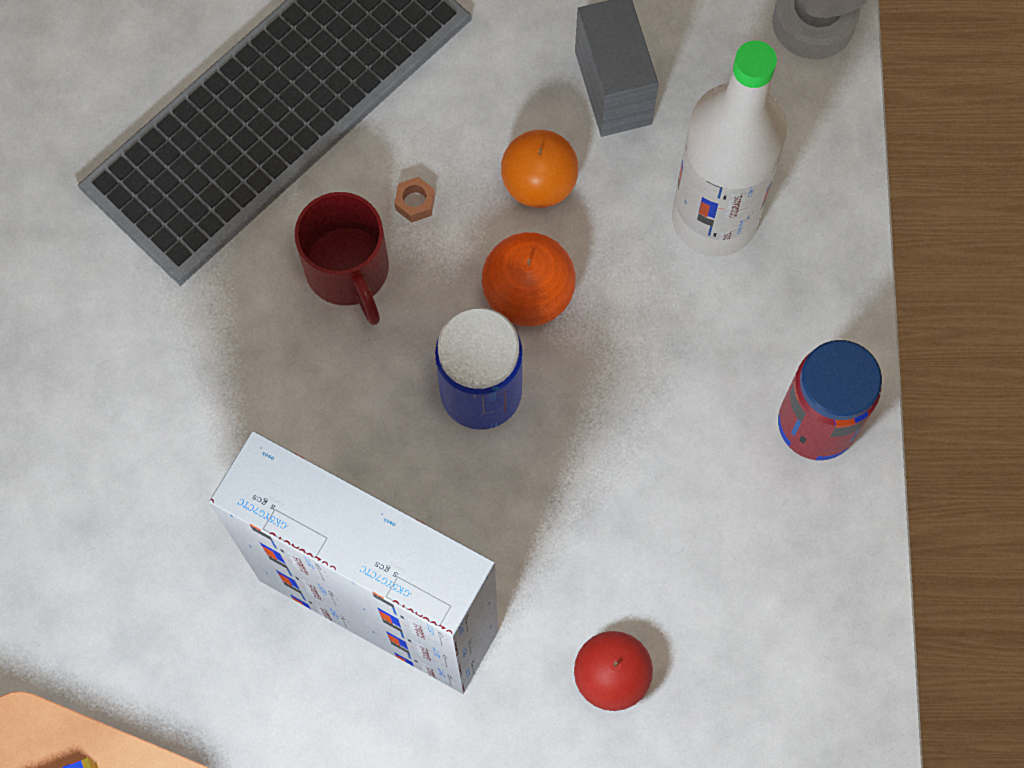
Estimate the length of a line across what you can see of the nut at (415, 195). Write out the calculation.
Actual span ≈ 4.0 cm
Edge pixels: (410, 221), (419, 178)
Span in pixels = √((419 - 410)² + (221 - 178)²) = 44 px
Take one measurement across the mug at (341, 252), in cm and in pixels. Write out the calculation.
Actual span ≈ 9.8 cm
Edge pixels: (331, 193), (351, 304)
Span in pixels = √((351 - 331)² + (304 - 193)²) = 113 px
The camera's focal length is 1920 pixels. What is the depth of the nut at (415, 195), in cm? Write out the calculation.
Depth = focal length × actual span / span in pixels = 1920 × 4.0 / 44 = 174.5 cm
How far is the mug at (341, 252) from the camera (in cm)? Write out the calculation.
Depth = focal length × actual span / span in pixels = 1920 × 9.8 / 113 = 166.5 cm
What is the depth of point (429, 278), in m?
1.67
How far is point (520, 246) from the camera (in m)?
1.60
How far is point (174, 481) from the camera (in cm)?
161.4
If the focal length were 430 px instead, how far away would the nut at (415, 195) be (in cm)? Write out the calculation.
Depth = focal length × actual span / span in pixels = 430 × 4.0 / 44 = 39.1 cm
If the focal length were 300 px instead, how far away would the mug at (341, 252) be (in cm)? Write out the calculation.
Depth = focal length × actual span / span in pixels = 300 × 9.8 / 113 = 26.0 cm
